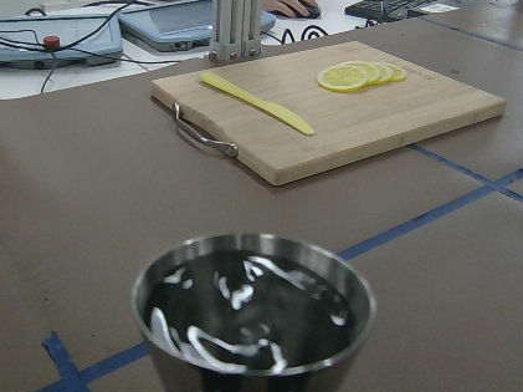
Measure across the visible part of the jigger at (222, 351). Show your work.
Real size ≈ 3.7 cm
Edge pixels: (150, 351), (355, 351)
Size in the image = 355 − 150 = 205 px
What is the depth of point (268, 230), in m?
0.453
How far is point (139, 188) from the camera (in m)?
0.501
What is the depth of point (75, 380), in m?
0.327
